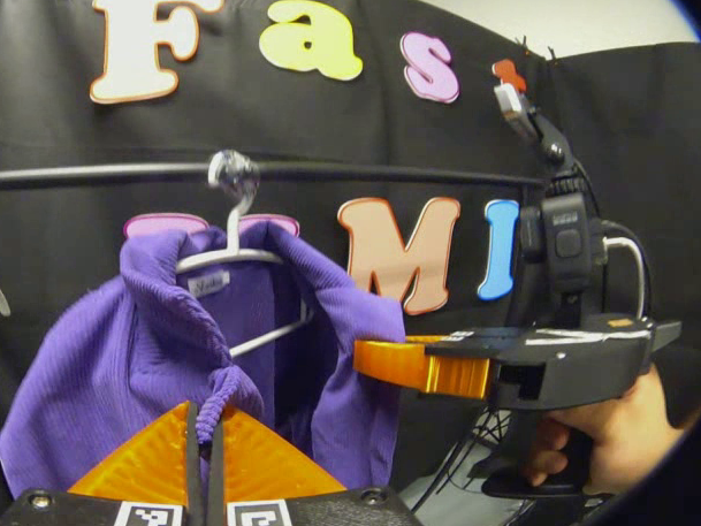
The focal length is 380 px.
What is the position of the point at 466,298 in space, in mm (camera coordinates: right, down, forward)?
(289, 98, 864)

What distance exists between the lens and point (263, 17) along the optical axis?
579 mm

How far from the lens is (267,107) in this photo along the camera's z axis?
0.596 m

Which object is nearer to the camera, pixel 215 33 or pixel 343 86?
pixel 215 33

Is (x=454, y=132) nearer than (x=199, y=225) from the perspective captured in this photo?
No

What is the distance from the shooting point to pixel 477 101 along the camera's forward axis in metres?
0.844

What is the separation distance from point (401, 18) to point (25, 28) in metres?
0.856

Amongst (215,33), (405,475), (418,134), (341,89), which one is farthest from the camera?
(405,475)

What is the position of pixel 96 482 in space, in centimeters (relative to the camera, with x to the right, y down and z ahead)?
(-5.8, 7.1, 6.5)

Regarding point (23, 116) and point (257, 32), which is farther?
point (257, 32)

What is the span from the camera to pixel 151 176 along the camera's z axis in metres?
0.235

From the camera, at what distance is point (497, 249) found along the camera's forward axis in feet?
2.864

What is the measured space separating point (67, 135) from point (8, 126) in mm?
121

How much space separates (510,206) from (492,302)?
26.7 centimetres

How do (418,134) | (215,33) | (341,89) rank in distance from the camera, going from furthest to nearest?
(418,134)
(341,89)
(215,33)

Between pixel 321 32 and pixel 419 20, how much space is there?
330 mm

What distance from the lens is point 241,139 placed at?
0.579 meters

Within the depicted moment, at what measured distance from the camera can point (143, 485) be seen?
0.235ft

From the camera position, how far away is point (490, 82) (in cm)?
87.5

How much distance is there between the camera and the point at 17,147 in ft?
1.285

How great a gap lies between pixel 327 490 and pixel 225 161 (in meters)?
0.255

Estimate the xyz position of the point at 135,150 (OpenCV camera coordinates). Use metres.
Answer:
(-0.340, -0.213, 0.498)
